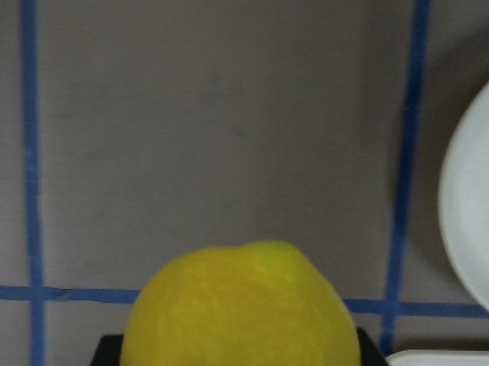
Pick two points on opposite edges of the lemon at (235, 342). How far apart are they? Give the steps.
Actual size ≈ 5.8 cm
Edges: (124, 342), (357, 342)
Size in pixels = 357 - 124 = 233 px
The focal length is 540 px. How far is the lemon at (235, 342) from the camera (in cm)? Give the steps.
Distance = focal length * actual size / size in pixels = 540 * 5.8 / 233 = 13.4 cm
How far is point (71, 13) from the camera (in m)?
0.327
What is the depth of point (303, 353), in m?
0.124
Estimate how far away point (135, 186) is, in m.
0.349
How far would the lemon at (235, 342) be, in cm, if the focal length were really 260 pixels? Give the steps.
Distance = focal length * actual size / size in pixels = 260 * 5.8 / 233 = 6.5 cm
